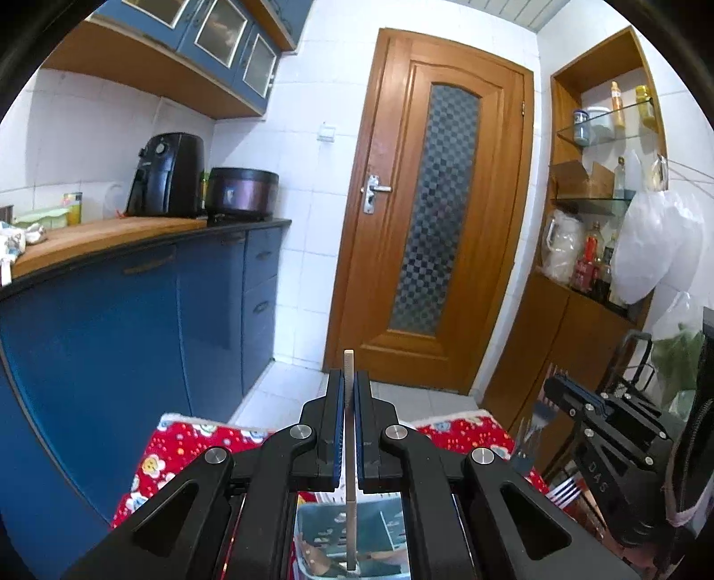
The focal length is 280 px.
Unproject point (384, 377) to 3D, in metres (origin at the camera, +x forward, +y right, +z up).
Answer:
(1.469, 0.181, -0.391)

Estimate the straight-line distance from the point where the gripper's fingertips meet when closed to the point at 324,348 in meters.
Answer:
1.373

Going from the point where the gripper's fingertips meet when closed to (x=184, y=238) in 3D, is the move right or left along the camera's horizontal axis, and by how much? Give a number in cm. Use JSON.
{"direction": "left", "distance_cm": 39.1}

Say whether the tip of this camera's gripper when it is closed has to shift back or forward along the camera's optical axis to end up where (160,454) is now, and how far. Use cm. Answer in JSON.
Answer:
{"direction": "forward", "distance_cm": 13.4}

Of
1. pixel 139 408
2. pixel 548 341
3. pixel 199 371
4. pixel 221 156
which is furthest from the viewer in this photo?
pixel 221 156

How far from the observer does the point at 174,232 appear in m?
0.502

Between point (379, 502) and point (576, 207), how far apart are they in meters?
1.312

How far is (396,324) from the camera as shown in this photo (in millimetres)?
1384

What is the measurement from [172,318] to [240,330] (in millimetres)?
449

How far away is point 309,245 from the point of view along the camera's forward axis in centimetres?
130.8

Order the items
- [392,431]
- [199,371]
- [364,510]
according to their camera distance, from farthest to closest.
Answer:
[199,371]
[364,510]
[392,431]

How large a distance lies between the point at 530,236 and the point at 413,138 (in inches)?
29.41

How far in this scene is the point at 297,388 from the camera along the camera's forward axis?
4.400ft

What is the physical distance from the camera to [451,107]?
39.70 inches

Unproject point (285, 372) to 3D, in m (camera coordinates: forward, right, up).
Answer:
(1.443, -0.361, -0.364)

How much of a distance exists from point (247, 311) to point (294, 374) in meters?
0.529

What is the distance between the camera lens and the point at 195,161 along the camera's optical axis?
0.704 m

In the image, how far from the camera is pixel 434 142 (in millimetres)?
1079

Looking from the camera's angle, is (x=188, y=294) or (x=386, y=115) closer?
(x=188, y=294)

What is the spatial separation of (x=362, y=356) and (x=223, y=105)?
1440mm

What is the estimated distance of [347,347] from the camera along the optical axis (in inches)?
56.29

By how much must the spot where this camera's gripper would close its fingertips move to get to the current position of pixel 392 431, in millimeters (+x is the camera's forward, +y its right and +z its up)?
(-53, 13, -4)

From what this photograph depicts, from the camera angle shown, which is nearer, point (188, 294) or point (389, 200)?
point (188, 294)

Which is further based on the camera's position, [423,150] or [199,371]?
[423,150]

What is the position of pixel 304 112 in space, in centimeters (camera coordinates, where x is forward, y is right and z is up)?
(109.1, -23.0, 94.4)

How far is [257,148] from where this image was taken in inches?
45.92

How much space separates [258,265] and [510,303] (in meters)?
1.236
